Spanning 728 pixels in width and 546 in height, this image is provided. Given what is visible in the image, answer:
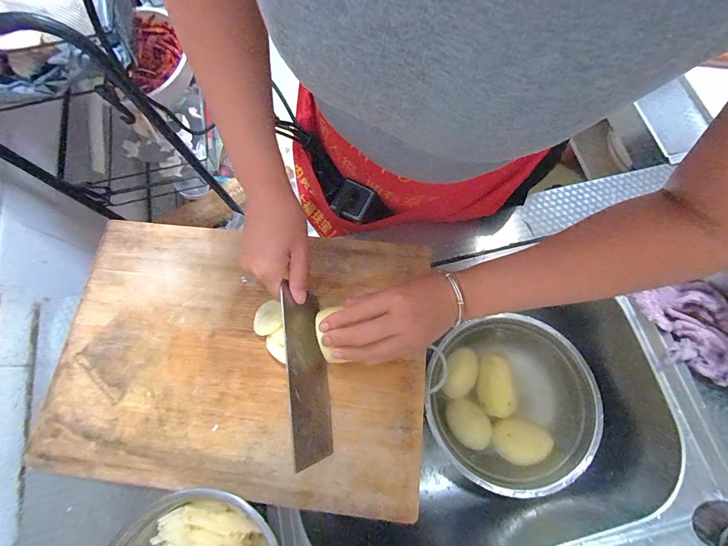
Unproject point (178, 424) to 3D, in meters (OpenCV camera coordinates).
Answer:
(-0.219, 0.178, 0.382)

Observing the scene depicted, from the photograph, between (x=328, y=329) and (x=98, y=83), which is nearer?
(x=328, y=329)

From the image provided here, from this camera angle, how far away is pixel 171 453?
1.226ft

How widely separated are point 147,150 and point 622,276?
74.8 cm

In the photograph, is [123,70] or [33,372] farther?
[33,372]

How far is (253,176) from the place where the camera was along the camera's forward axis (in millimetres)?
325

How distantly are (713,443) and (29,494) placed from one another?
2.662ft

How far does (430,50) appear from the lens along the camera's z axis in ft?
0.540

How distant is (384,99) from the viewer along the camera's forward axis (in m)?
0.193

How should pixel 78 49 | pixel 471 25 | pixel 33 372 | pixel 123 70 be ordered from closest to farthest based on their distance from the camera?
1. pixel 471 25
2. pixel 78 49
3. pixel 123 70
4. pixel 33 372

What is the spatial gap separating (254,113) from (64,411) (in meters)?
0.424

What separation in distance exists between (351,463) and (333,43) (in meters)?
0.386

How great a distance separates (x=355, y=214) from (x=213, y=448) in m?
0.329

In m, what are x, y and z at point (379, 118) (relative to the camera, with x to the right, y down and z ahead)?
(0.010, -0.100, 0.209)

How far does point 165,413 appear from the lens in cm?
38.7

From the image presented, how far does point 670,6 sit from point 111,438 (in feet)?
1.887

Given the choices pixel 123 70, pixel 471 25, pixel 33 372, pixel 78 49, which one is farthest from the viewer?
pixel 33 372

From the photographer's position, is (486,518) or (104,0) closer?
(104,0)

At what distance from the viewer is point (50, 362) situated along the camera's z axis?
1.443 feet

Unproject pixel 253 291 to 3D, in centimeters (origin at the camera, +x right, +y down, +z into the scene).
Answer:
(-14.3, 2.3, 41.9)

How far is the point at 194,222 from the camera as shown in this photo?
0.727 meters

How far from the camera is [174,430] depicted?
38.0 centimetres

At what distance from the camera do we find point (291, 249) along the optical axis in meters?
0.335
